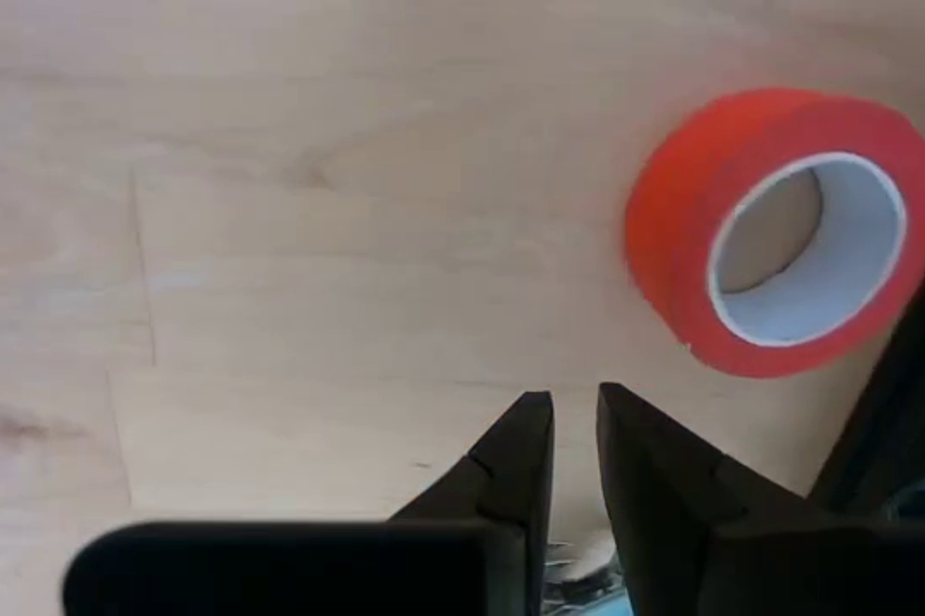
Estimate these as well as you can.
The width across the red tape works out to 64 mm.
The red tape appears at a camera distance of 144 mm.
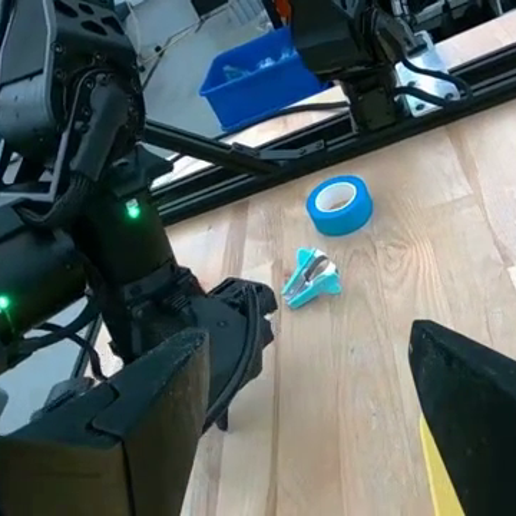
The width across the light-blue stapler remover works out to 50 mm.
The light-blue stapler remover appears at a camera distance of 414 mm.
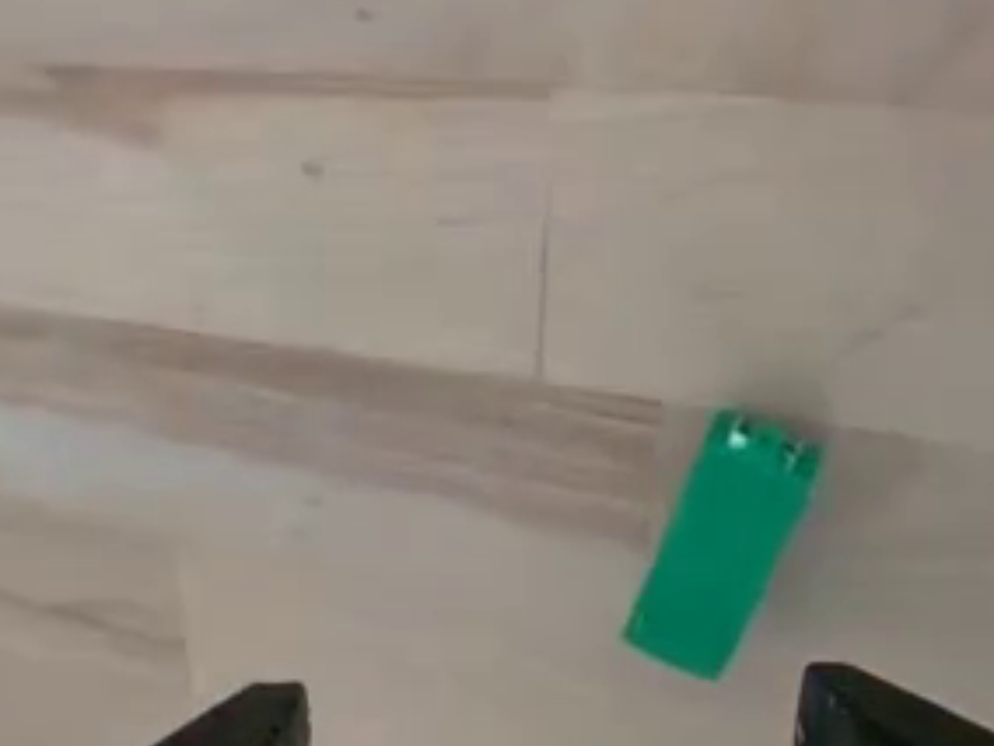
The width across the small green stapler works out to 16 mm.
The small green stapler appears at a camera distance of 167 mm.
